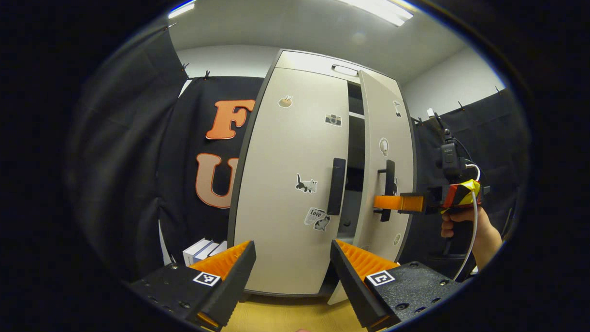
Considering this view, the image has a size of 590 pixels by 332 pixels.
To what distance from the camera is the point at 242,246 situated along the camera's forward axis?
12.9cm

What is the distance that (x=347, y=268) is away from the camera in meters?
0.088

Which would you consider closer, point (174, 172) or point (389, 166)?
point (389, 166)

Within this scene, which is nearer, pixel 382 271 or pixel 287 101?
pixel 382 271

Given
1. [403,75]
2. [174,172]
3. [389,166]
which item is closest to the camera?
[389,166]

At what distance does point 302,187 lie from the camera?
0.356 m

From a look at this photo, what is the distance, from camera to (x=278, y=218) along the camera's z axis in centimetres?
33.8

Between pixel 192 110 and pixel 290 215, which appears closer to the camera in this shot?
pixel 290 215

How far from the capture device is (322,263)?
0.331m

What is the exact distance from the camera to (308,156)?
0.369 m

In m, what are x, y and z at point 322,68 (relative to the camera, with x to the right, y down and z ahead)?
(0.098, -0.392, 0.442)

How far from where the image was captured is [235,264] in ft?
0.309

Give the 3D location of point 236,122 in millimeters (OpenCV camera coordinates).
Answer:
(-330, -274, 792)

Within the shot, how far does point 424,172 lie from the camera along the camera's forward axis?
938 millimetres

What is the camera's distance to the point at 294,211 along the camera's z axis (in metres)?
0.345

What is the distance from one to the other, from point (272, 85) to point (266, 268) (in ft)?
1.898

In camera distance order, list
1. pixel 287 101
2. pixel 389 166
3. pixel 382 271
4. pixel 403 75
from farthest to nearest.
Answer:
pixel 403 75
pixel 287 101
pixel 389 166
pixel 382 271

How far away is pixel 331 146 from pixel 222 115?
2.354 ft

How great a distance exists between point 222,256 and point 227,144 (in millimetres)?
763

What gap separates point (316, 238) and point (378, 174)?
226 mm

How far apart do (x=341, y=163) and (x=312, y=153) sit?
3.02 inches

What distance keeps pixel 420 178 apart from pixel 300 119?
1154 millimetres

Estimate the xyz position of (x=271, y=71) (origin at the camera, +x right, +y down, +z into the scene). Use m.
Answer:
(-0.077, -0.355, 0.418)
